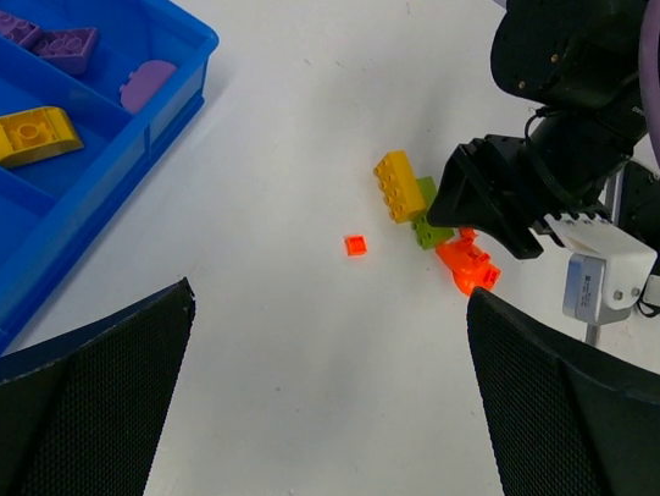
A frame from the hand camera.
If this photo were flipped vertically, which side would the yellow curved brick at column 29, row 136 be on, left or right?
Left.
Would nudging the yellow curved brick at column 29, row 136 a little to the right in the camera's view make the gap between the yellow curved brick at column 29, row 136 and the gripper larger or smaller?
Smaller.
